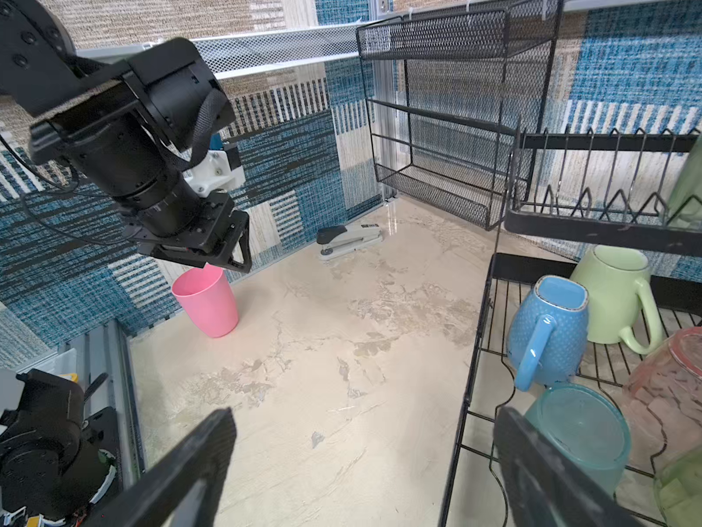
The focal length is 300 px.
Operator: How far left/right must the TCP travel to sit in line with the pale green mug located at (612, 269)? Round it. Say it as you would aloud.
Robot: twenty-nine centimetres right
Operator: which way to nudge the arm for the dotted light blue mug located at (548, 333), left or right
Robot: right
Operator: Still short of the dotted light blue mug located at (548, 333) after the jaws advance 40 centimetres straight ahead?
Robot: no
